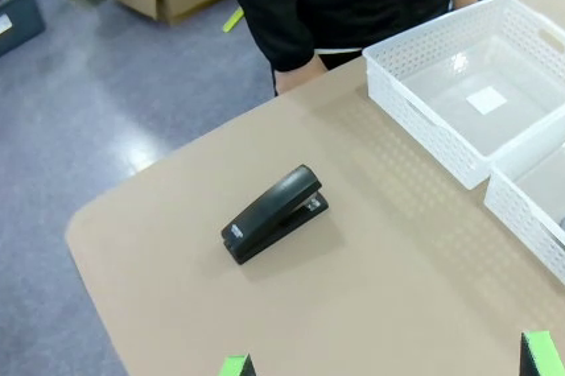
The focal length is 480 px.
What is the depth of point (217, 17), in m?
2.13
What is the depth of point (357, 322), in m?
0.47
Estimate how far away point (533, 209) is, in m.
0.46
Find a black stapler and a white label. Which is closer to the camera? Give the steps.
Black stapler: at (292, 202), depth ≈ 47.8 cm
White label: at (486, 99), depth ≈ 63.5 cm
Comparison: 47.8 < 63.5
Closer: black stapler
